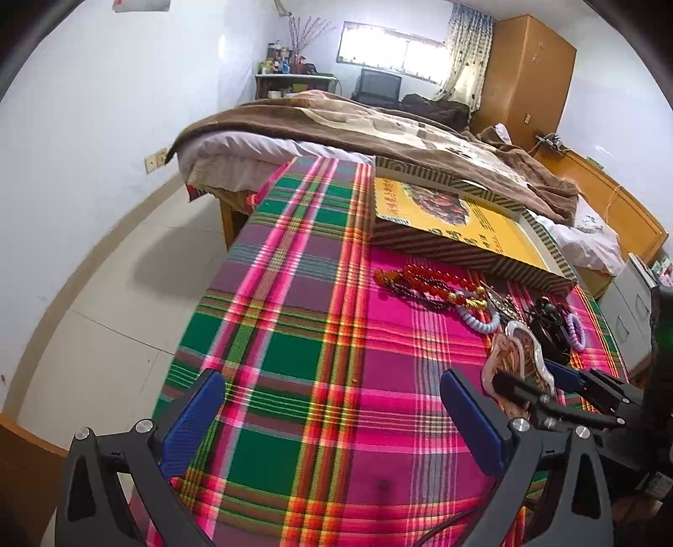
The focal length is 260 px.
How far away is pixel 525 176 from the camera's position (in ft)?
3.646

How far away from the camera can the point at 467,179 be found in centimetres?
66.8

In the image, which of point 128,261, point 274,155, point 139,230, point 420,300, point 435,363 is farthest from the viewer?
point 139,230

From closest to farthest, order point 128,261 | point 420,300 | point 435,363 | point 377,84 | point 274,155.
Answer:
point 435,363 → point 420,300 → point 274,155 → point 128,261 → point 377,84

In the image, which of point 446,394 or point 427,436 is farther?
point 427,436

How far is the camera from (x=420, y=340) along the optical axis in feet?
0.643

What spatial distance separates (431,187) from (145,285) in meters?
0.986

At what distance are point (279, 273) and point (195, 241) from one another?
0.974 metres

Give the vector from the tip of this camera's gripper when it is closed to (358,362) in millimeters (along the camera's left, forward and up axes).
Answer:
(-18, 45, -12)

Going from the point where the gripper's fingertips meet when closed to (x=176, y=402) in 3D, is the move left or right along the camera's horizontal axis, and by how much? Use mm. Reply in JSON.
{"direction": "left", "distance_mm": 58}

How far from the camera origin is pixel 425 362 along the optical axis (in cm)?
18.2

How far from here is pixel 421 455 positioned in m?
0.133

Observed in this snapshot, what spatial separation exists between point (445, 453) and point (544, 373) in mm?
100

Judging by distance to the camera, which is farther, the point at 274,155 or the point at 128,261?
the point at 128,261

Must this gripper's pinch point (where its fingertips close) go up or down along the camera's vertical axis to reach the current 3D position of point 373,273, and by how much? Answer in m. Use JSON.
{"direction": "up", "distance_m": 0.055}

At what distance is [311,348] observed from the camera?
0.584 ft

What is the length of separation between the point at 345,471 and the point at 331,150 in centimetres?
68.3

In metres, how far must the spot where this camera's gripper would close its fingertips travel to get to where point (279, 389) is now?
0.048

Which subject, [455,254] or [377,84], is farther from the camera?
[377,84]

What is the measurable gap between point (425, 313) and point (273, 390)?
14.1 centimetres

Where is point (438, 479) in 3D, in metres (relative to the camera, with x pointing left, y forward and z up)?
(-0.065, 0.122, -0.116)

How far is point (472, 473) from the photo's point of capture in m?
0.124

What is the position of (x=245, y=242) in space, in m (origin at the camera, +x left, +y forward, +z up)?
(0.088, 0.244, 0.051)

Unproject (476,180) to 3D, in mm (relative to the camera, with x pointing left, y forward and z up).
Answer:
(-473, 703, 377)

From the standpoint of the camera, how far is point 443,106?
1860mm

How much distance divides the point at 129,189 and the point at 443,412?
4.797 feet

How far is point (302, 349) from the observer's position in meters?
0.176
